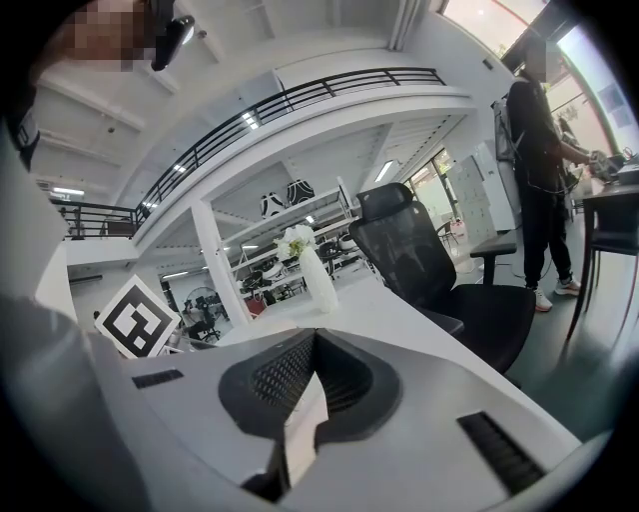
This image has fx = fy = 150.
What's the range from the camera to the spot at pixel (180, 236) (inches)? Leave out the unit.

119.5

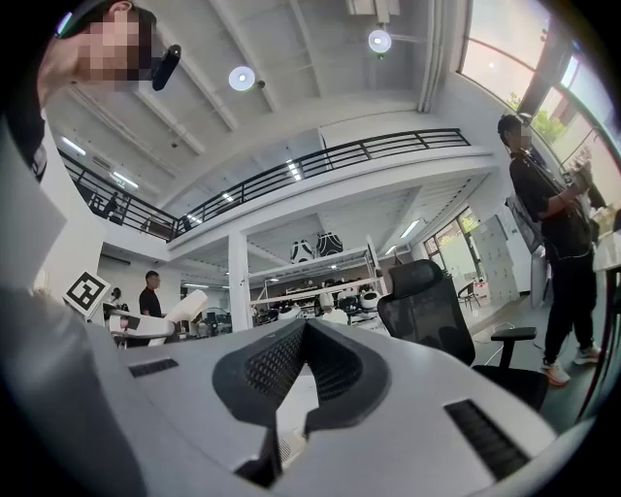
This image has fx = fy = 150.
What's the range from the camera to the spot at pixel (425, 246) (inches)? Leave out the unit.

188.3

